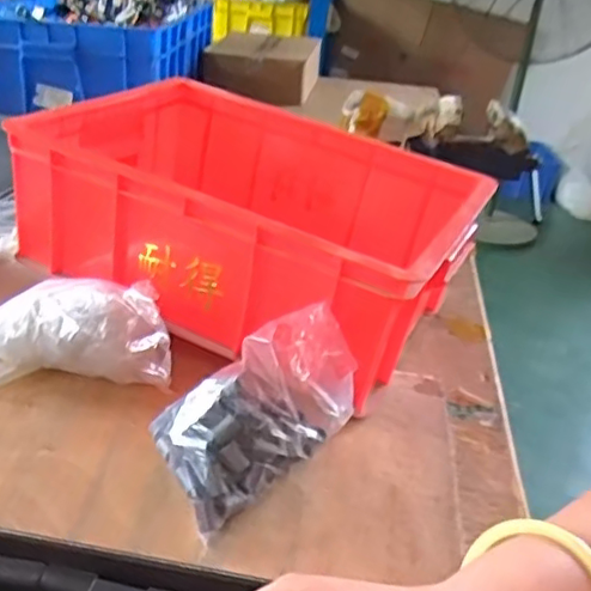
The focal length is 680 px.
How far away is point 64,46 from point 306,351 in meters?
0.943

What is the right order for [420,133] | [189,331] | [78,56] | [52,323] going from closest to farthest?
[52,323]
[189,331]
[420,133]
[78,56]

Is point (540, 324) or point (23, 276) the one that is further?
point (540, 324)

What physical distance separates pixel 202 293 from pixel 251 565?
0.240 meters

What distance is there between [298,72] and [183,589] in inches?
56.02

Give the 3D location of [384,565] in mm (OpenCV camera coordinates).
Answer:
(57, 174, 445)

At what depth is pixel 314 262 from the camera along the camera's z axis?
52.2 cm

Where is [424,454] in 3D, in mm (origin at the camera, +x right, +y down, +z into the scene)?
(101, 125, 545)

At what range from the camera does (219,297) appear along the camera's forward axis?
580mm

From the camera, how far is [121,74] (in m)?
1.193

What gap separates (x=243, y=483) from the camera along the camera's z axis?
0.452m

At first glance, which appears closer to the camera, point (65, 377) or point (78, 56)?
point (65, 377)

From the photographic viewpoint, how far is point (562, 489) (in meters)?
1.687

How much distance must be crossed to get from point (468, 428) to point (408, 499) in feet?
0.430

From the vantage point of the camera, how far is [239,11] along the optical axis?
2664mm

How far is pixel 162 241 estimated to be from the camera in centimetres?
58.1

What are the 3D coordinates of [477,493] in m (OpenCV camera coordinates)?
(0.140, 0.152, 0.535)

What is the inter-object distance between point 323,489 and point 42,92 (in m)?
1.014

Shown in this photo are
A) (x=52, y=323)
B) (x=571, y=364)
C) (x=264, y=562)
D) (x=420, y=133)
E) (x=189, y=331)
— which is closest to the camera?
(x=264, y=562)

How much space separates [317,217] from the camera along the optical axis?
0.824 m

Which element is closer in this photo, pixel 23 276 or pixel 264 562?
pixel 264 562

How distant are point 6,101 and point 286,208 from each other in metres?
0.705

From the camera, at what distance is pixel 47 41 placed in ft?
3.855
